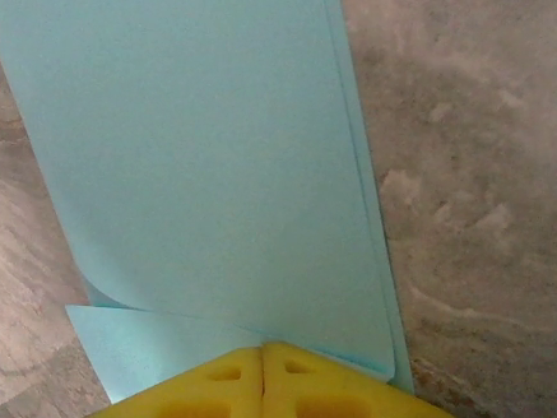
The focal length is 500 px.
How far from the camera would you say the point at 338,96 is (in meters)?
0.06

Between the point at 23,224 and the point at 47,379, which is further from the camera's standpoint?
the point at 47,379

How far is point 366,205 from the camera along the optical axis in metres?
0.07

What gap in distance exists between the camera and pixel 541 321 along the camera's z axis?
0.06 metres

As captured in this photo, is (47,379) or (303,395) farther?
(47,379)

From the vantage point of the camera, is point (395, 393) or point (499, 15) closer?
point (499, 15)

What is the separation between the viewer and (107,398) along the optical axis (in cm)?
17.2

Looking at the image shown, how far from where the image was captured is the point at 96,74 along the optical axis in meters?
0.10

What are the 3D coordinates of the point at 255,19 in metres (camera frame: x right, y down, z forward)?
(-0.003, -0.027, 0.068)

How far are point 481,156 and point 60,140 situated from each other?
10.5 cm

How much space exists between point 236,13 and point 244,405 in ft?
0.18

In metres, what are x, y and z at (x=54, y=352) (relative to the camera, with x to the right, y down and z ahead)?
(-0.090, 0.057, 0.198)

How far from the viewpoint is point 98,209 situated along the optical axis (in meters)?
0.12

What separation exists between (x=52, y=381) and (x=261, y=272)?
171mm

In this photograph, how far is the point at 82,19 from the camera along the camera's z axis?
0.322ft

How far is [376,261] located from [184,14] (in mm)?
48

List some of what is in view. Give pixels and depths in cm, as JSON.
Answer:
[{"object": "paper plane", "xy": [186, 105], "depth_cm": 8.5}]

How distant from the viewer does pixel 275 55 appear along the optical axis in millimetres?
68
